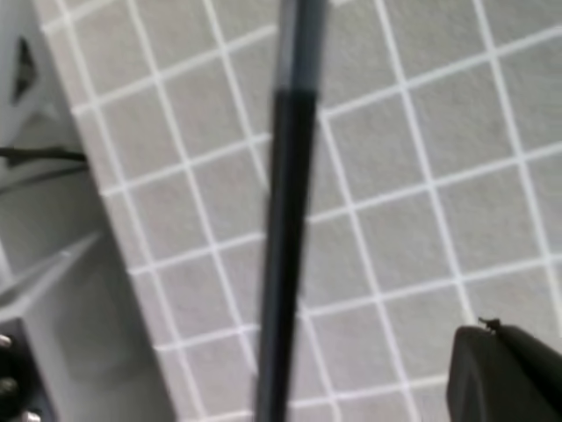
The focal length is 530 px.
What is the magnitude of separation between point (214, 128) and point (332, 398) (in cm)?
16.0

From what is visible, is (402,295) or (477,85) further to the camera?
(402,295)

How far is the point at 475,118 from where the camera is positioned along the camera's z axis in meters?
0.25

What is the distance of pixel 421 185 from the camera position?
0.26 metres

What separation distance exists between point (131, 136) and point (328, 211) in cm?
11.8

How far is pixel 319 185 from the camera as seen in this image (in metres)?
0.28

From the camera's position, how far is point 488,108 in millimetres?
245

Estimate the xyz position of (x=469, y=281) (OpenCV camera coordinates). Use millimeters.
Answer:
(96, 26, 261)

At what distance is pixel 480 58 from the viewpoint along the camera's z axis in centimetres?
24.3

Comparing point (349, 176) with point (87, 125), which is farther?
point (87, 125)

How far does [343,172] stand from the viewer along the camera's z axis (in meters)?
0.27

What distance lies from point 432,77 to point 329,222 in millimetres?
85

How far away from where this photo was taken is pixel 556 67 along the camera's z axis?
0.770 ft

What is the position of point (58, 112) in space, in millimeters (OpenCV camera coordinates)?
(-185, -99, 466)

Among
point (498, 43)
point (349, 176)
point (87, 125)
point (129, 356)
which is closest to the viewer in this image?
point (498, 43)

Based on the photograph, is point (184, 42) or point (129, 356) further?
point (129, 356)

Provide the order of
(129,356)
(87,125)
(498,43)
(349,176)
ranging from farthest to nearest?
(129,356), (87,125), (349,176), (498,43)

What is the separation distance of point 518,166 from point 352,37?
9.8 cm

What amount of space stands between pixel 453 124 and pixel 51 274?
12.60 inches

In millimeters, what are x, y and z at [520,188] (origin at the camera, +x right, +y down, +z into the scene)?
(114, -18, 247)

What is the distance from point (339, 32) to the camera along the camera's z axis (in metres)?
0.26

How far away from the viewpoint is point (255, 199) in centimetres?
28.6
